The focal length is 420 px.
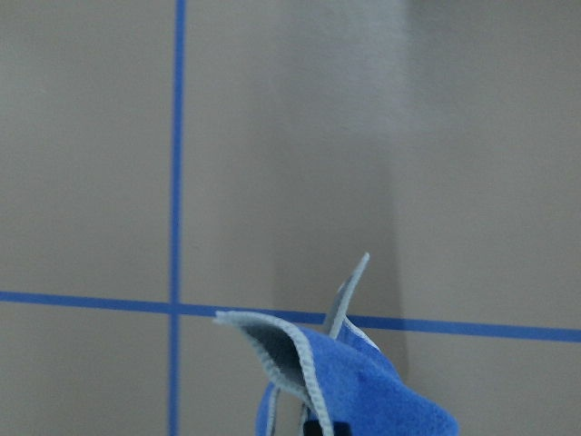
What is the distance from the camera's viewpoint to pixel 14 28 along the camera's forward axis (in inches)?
16.86

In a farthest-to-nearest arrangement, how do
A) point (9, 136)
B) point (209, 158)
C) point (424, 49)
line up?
point (9, 136) → point (209, 158) → point (424, 49)

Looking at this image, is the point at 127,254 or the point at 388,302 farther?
the point at 127,254

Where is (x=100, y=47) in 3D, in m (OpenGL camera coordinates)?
(-0.187, 0.165, -0.410)

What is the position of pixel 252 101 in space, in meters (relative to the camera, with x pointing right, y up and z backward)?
(-0.035, 0.105, -0.381)

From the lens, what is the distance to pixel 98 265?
1.335 ft

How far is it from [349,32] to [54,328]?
0.398 metres

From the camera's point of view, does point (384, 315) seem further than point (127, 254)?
No

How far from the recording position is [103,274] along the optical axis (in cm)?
40.6

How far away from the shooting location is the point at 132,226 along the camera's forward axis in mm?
401

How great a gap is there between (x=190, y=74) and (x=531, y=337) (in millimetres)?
372

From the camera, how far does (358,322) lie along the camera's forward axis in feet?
1.184

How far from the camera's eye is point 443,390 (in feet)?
1.139

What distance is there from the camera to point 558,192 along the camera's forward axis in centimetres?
33.3

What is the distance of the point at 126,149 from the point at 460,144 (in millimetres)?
304

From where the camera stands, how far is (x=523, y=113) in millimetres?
339

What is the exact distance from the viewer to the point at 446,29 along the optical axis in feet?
1.153

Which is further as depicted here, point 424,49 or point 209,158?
point 209,158

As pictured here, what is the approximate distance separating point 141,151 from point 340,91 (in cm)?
19.5

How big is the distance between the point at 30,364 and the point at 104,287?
115 millimetres

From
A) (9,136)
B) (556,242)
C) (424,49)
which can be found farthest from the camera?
(9,136)

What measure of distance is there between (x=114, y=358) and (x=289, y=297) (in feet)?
0.596

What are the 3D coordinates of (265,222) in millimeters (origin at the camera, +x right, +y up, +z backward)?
(-23, -5, -377)
